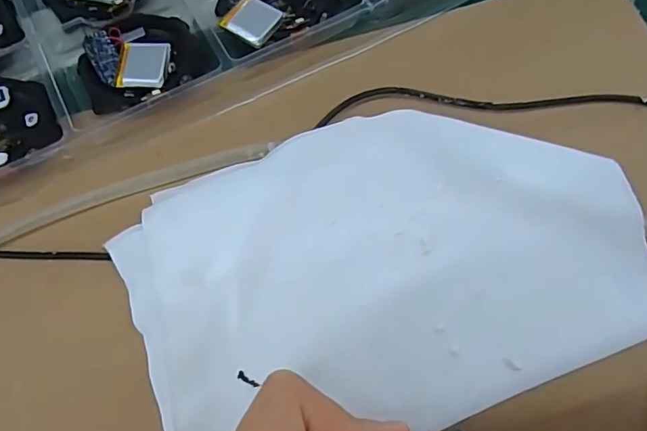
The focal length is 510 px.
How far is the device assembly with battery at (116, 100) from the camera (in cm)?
23.2
